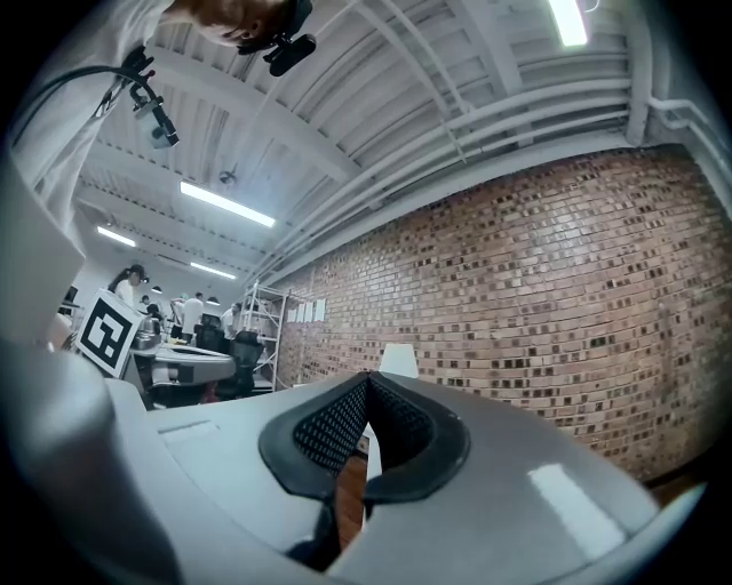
i need the depth for the spot at (275, 273)
Reply in plain English. About 4.11 meters.
Can you tell how far the spot at (467, 197) is from the camera? Reply in plain English. 1.25 meters from the camera.
how about the spot at (376, 338), is it farther than 1.9 meters from the camera No.
The spot at (467, 338) is less than 0.46 meters from camera, true? No.
